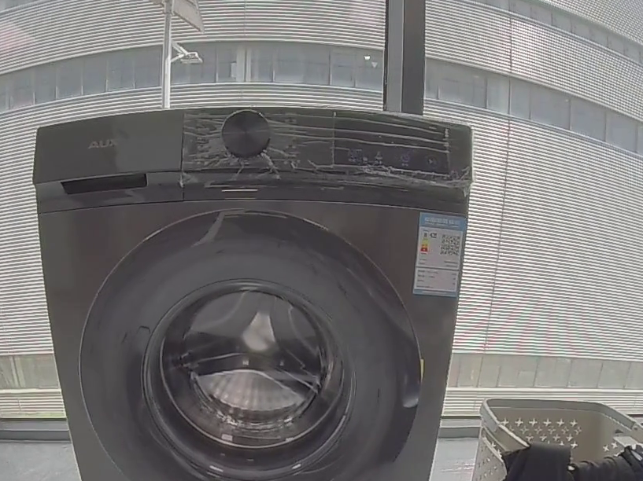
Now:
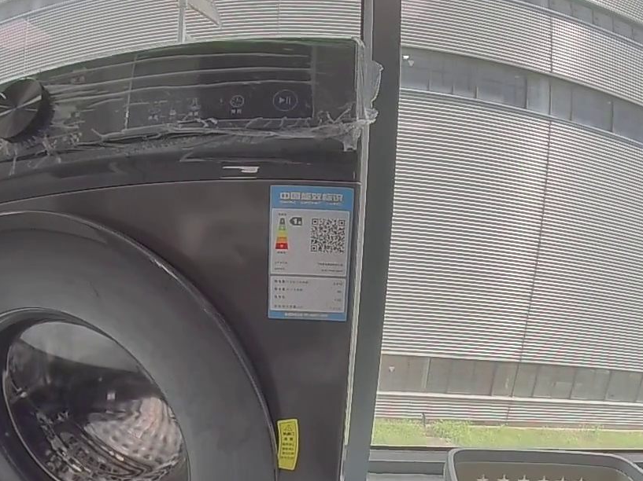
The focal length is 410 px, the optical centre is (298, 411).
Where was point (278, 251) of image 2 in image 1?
[421, 253]
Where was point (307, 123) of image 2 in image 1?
[445, 177]
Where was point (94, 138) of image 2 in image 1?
[309, 166]
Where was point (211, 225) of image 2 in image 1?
[379, 232]
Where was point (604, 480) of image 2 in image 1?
[590, 421]
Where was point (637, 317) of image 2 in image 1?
[602, 302]
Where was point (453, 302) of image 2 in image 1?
hidden
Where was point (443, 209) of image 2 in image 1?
hidden
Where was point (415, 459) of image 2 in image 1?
hidden
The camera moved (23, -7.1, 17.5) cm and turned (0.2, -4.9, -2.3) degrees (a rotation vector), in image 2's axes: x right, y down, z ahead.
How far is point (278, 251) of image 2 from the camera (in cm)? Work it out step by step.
In image 1: (421, 253)
Lens distortion: too large to triangulate
Depth: about 31.9 cm
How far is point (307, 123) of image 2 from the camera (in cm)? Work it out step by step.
In image 1: (445, 177)
Lens distortion: too large to triangulate
Depth: about 26.8 cm
